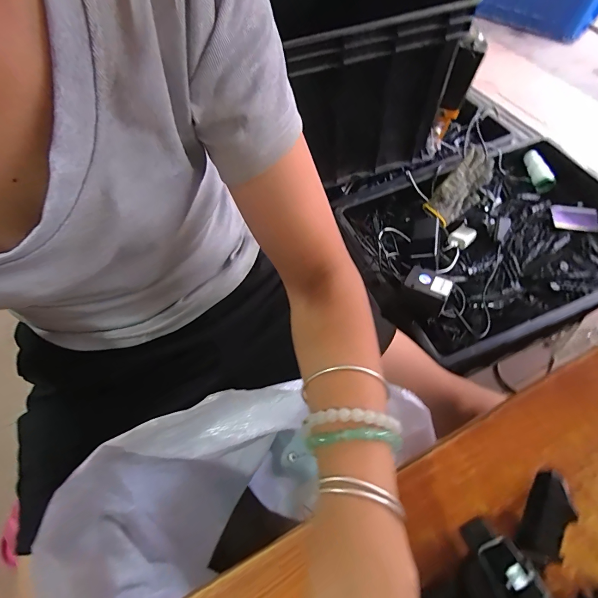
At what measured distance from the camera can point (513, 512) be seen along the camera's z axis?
23.3 cm

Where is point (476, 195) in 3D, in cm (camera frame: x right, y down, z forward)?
(41.7, -24.2, 80.0)

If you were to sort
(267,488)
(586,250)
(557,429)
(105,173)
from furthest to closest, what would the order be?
(586,250) > (267,488) > (557,429) > (105,173)

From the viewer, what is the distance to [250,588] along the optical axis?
217mm

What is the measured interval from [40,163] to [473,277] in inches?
29.11

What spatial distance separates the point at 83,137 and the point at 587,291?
0.864 m

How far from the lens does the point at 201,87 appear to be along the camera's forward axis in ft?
0.611

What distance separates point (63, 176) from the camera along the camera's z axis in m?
0.166

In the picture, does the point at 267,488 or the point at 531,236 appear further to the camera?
the point at 531,236

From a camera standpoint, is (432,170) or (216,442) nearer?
(216,442)

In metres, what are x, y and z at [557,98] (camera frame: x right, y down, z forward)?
(1.142, -0.885, 1.506)

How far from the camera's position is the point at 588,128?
4.715 ft

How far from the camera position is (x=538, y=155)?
2.768ft

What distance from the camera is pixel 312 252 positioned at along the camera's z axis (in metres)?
0.256

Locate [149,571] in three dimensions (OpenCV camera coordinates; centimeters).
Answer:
(-14.2, 25.9, 32.4)

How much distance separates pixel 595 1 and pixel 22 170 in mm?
2385

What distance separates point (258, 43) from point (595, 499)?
36.2cm

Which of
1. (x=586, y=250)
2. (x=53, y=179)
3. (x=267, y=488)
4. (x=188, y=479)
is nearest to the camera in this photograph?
(x=53, y=179)

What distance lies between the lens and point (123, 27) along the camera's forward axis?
0.158 metres

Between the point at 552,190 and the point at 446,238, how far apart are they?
13.06 inches

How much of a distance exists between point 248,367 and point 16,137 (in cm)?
30.6

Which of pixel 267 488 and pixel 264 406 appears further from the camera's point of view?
pixel 267 488

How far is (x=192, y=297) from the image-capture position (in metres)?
0.332
